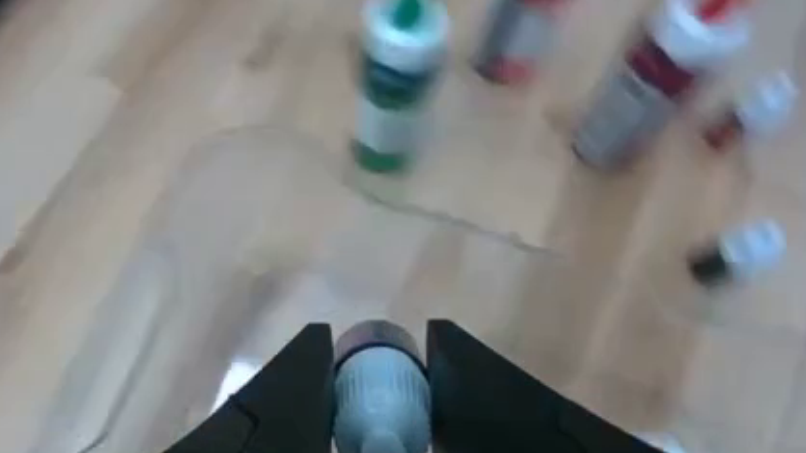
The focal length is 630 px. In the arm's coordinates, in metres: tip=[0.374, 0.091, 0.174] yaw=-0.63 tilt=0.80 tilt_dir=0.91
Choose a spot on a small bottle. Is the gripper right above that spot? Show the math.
Small bottle: pixel (698, 27)
Spot straight below the gripper: (386, 354)
Gap right in the picture ≈ 0.130 m
Gap up in the picture ≈ 0.141 m
Picture right, in the arm's axes = (cos(yaw), sin(yaw)) = (cos(-0.63), sin(-0.63)) = (0.808, -0.589)
Picture up, in the arm's axes = (-sin(yaw), cos(yaw)) = (0.589, 0.808)
Move = gap right × picture right + gap up × picture up = 0.130 × (0.808, -0.589) + 0.141 × (0.589, 0.808) = (0.188, 0.037) m
New position = tip + move = (0.374, 0.091) + (0.188, 0.037) = (0.562, 0.128) m
Distance to move = √(0.188² + 0.037²) = 0.192 m
Lined up (within 0.02 m)? 0.192 ≥ 0.02, so no
